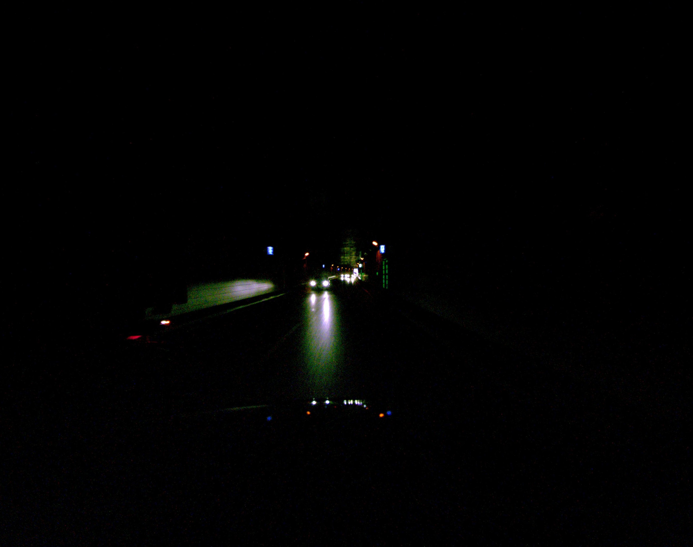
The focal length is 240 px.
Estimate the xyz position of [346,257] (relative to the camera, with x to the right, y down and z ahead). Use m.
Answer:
(-0.29, -3.55, 45.47)

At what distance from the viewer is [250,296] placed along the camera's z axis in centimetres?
1505

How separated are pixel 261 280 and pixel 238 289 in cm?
363

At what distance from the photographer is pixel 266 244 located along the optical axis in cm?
1778

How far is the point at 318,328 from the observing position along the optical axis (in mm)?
7542

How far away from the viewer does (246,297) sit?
1445 centimetres

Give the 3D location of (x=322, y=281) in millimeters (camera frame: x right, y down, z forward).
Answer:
(-2587, 480, 24404)

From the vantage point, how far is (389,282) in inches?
685

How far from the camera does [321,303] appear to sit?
1364 centimetres

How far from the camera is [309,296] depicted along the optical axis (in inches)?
708

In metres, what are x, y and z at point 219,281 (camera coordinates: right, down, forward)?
(-6.04, 0.25, 11.43)

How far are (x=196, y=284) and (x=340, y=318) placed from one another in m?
5.96

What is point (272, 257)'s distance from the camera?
19463 millimetres

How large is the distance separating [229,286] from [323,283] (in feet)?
40.0

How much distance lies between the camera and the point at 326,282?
24401 millimetres
